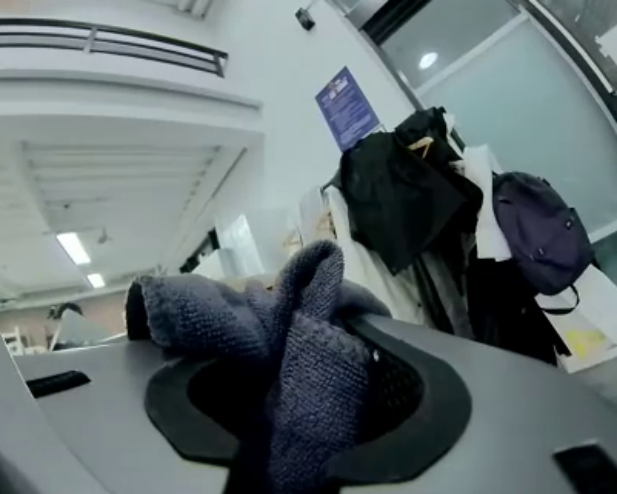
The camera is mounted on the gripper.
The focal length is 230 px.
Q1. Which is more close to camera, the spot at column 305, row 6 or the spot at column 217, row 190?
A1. Looks like the spot at column 305, row 6.

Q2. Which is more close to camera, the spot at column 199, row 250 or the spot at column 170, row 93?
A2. Looks like the spot at column 170, row 93.

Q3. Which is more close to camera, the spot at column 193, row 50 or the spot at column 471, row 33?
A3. Looks like the spot at column 471, row 33.

